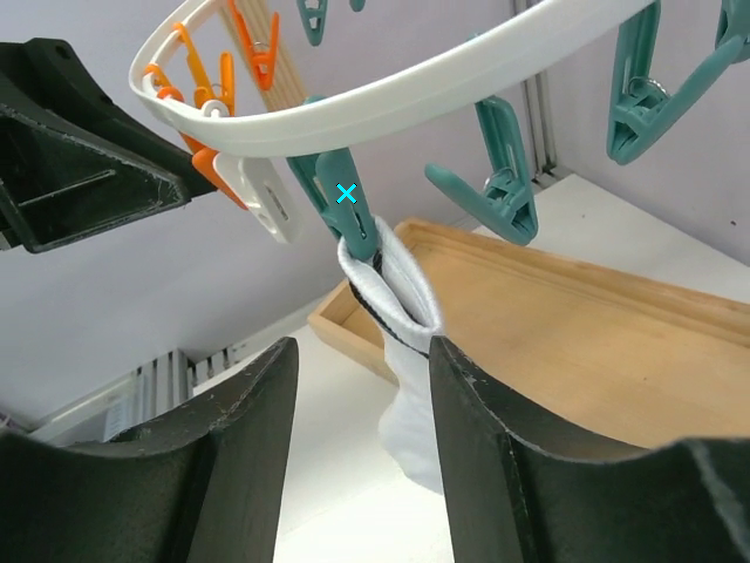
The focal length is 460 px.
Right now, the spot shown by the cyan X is 5.2cm from the gripper tips.
